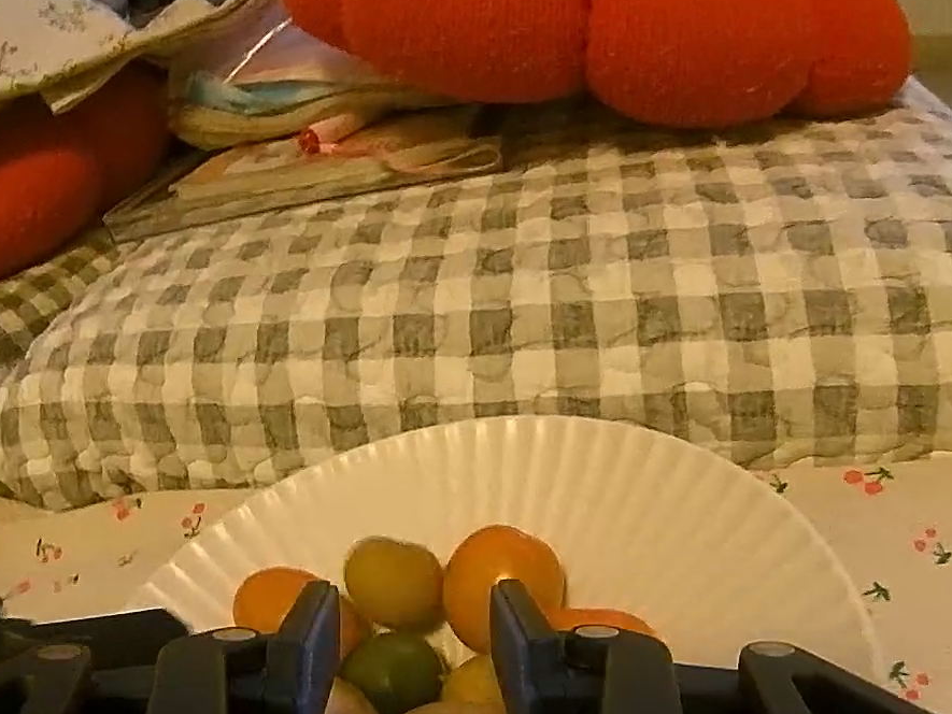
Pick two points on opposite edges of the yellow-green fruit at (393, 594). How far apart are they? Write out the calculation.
True size ≈ 2.6 cm
Edges: (393, 539), (393, 630)
Apparent size = 630 − 539 = 91 px
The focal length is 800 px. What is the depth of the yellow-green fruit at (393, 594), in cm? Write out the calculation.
Distance = focal length × true size / apparent size = 800 × 2.6 / 91 = 22.9 cm
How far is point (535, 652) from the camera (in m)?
0.106
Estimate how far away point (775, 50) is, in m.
0.306
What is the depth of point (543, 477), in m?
0.240
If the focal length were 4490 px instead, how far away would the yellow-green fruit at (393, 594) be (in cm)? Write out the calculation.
Distance = focal length × true size / apparent size = 4490 × 2.6 / 91 = 128.3 cm
